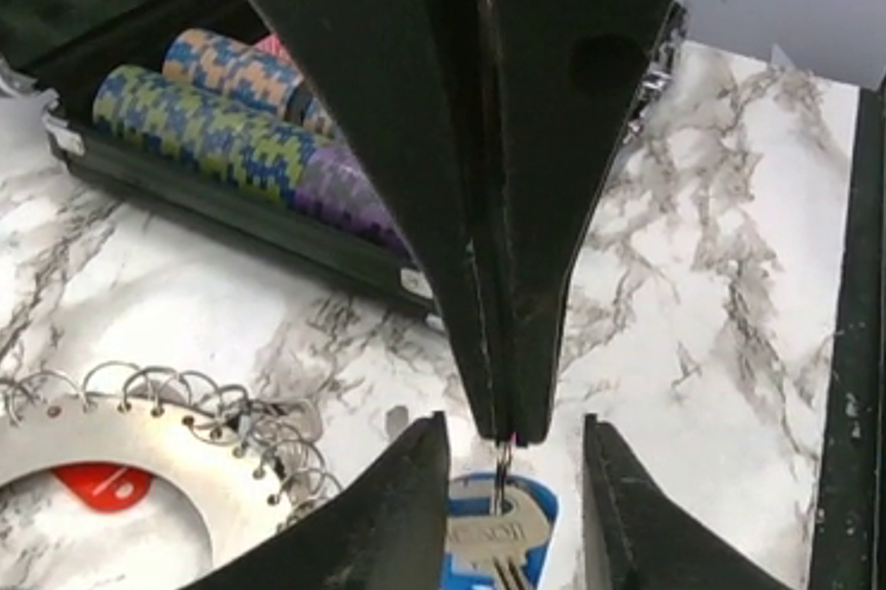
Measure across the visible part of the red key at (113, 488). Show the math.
Physical span ≈ 2.5 cm
Edge pixels: (70, 488), (149, 488)
Span in pixels = 149 - 70 = 79 px
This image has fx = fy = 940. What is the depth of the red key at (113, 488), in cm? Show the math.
Depth = focal length × physical span / span in pixels = 940 × 2.5 / 79 = 29.7 cm
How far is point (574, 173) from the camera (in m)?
0.110
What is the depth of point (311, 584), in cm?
8.4
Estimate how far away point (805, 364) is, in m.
0.405
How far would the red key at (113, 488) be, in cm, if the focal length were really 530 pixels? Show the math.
Depth = focal length × physical span / span in pixels = 530 × 2.5 / 79 = 16.8 cm
